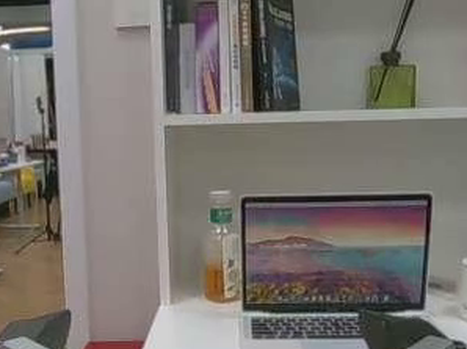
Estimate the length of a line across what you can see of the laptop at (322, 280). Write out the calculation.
Physical span ≈ 29.3 cm
Edges: (243, 280), (425, 280)
Span in pixels = 425 - 243 = 182 px
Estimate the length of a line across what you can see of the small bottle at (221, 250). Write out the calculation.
Physical span ≈ 20.0 cm
Edges: (221, 191), (221, 301)
Span in pixels = 301 - 191 = 110 px
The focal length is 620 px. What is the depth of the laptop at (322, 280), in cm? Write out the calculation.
Distance = focal length * physical span / span in pixels = 620 * 29.3 / 182 = 99.8 cm
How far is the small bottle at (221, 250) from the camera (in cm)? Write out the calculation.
Distance = focal length * physical span / span in pixels = 620 * 20.0 / 110 = 112.7 cm
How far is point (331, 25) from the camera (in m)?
1.278
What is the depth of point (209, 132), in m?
1.327
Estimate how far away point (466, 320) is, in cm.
99.0
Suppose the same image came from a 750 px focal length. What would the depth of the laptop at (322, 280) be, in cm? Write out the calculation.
Distance = focal length * physical span / span in pixels = 750 * 29.3 / 182 = 120.7 cm
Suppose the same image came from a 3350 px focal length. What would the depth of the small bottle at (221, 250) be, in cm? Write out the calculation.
Distance = focal length * physical span / span in pixels = 3350 * 20.0 / 110 = 609.1 cm
